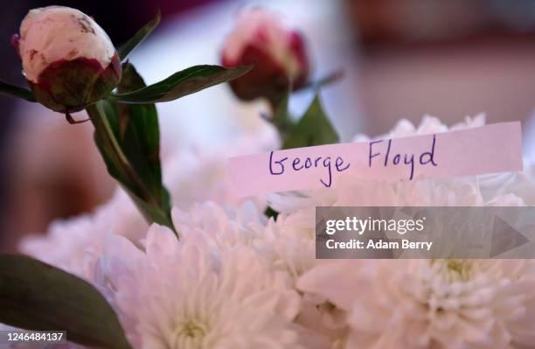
Q: Would the green leaf at (133, 149) make it through a 10 mm-wide passage? Answer yes or no.
A: No.
Q: Tell me the actual length of the pink paper note at (381, 161). Measure in millimetres. A rough figure will do.
A: 94
Q: Which is closer: the green leaf at (133, 149), the pink paper note at (381, 161)?
A: pink paper note
